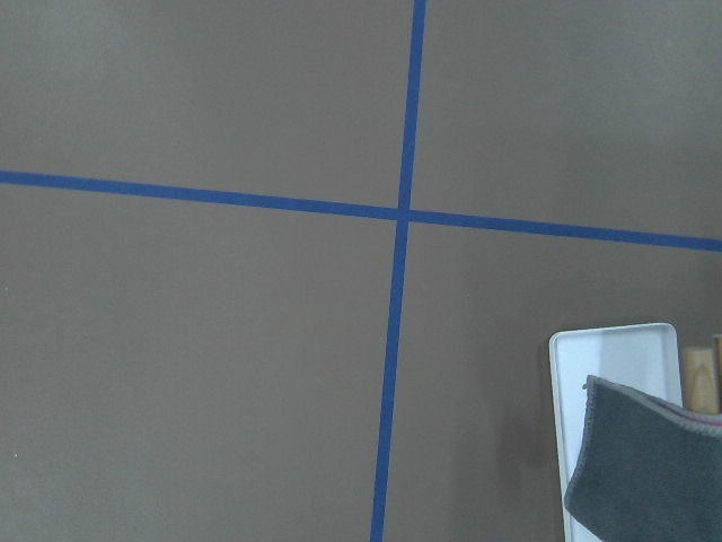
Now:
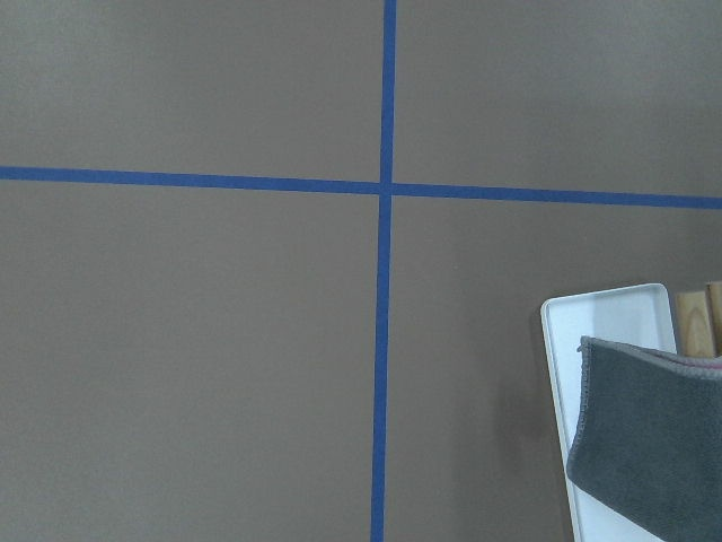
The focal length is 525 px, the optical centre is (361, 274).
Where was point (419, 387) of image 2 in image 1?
[425, 411]
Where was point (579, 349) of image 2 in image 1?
[584, 386]
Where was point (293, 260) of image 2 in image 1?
[309, 280]
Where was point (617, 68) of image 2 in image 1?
[641, 105]
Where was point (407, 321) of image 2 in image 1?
[418, 346]
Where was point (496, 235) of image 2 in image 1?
[510, 266]
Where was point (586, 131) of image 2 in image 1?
[605, 167]
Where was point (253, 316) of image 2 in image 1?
[267, 334]
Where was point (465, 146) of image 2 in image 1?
[485, 176]
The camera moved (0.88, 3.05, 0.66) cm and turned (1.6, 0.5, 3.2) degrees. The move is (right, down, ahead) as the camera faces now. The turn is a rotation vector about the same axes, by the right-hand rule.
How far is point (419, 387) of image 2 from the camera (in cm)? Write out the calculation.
Same point in image 1: (425, 411)
Lens distortion: small
Without the rotation = (425, 411) rotated by (-1.6, -0.5, -3.2) degrees = (429, 423)
Disparity in y = 423 - 387 = 36 px
Pixels from centre = 423 - 274 = 149 px
Depth = (focal length · move down - pixels from centre · move ahead) / disparity = (525 · 3.05 - 149 · 0.66) / 36 = (1601.25 - 98.34) / 36 = 1502.91 / 36 = 41.7 cm
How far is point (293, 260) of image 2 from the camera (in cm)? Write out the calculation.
Same point in image 1: (309, 280)
Lens distortion: small
Without the rotation = (309, 280) rotated by (-1.6, -0.5, -3.2) degrees = (305, 298)
Disparity in y = 298 - 260 = 38 px
Pixels from centre = 298 - 274 = 24 px
Depth = (focal length · move down - pixels from centre · move ahead) / disparity = (525 · 3.05 - 24 · 0.66) / 38 = (1601.25 - 15.84) / 38 = 1585.41 / 38 = 41.7 cm
